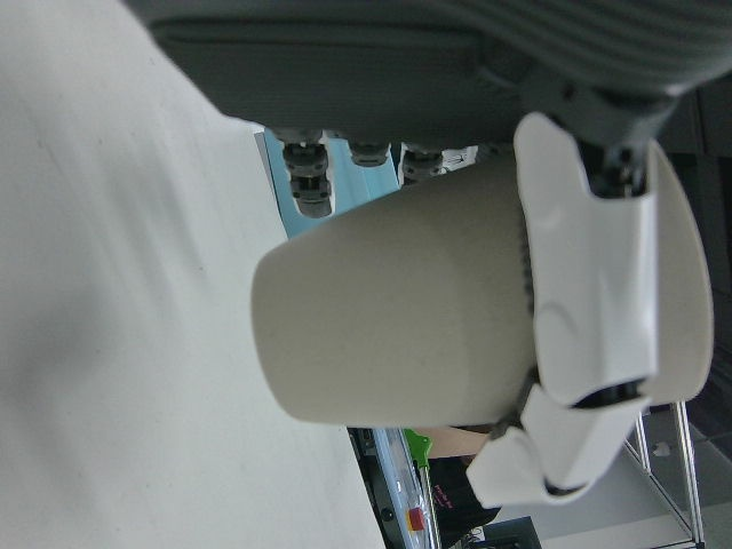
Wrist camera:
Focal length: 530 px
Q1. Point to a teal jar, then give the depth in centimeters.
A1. Teal jar not found.

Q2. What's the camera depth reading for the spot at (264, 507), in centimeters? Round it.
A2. 31

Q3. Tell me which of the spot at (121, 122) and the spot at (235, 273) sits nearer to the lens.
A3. spot at (121, 122)

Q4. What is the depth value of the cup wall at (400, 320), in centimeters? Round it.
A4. 11

